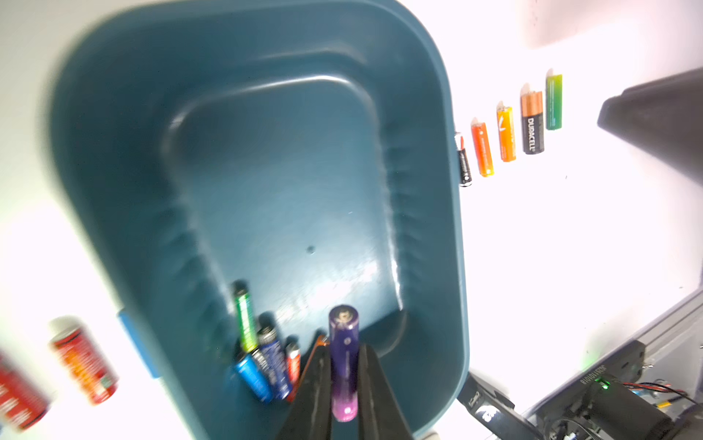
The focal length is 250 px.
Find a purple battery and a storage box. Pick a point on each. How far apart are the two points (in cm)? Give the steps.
Purple battery: pixel (344, 362), depth: about 8.1 cm
Storage box: pixel (285, 182), depth: about 16.9 cm
Difference across the image: about 7.9 cm
Depth difference = 16.9 - 8.1 = 8.8 cm
Distance = sqrt(difference across the image^2 + depth difference^2) = sqrt(7.9^2 + 8.8^2) = 11.8 cm
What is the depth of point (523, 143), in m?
0.22
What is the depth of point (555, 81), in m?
0.21
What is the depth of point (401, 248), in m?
0.20
